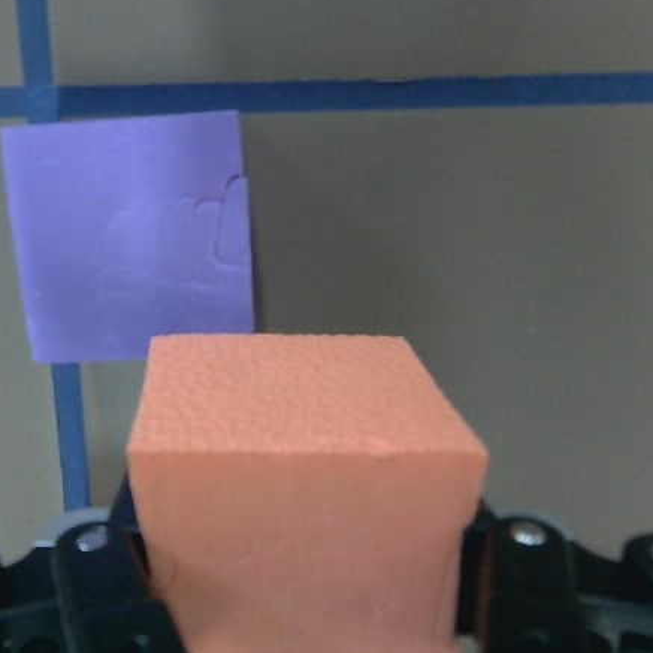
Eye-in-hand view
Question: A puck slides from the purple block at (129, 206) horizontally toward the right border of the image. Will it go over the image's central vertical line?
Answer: yes

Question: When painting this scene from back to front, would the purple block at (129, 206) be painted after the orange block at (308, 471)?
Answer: no

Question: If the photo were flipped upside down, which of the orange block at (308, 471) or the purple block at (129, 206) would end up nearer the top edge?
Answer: the orange block

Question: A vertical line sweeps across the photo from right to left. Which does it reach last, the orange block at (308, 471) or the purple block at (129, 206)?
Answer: the purple block

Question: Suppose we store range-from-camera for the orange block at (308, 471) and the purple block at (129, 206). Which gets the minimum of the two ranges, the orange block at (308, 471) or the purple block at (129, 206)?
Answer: the orange block

